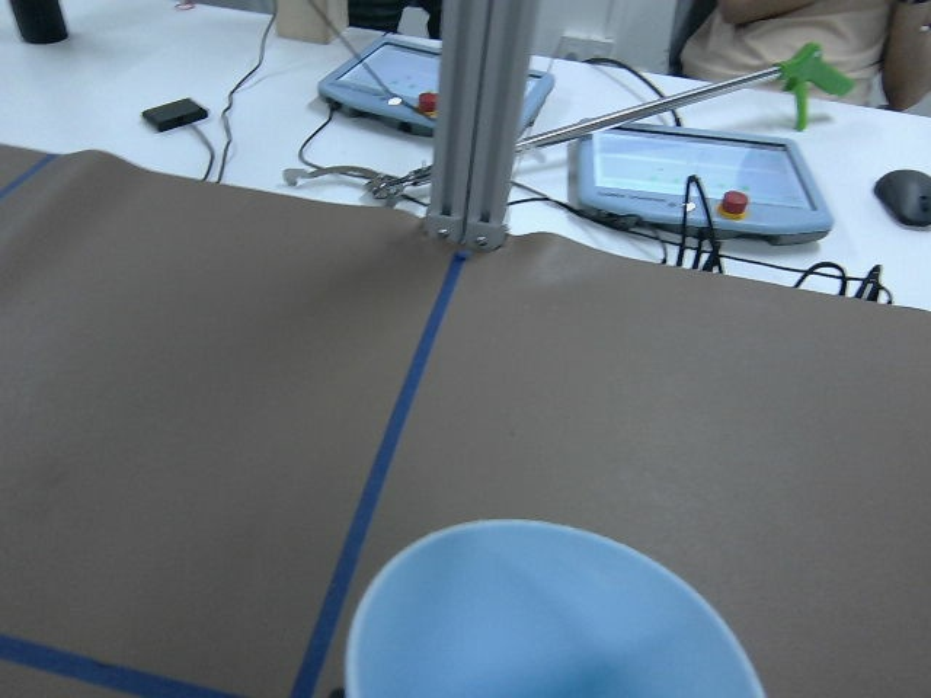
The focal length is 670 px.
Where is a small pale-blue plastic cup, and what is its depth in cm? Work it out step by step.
Location: (492, 610)
Edge pixels: (358, 609), (712, 609)
Size in the image = 712 - 358 = 354 px
Actual size ≈ 9.3 cm
Depth = focal length × actual size / size in the image = 670 × 9.3 / 354 = 17.6 cm
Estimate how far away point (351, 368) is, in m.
0.475
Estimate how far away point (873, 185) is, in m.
0.960
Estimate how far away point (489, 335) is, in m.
0.512
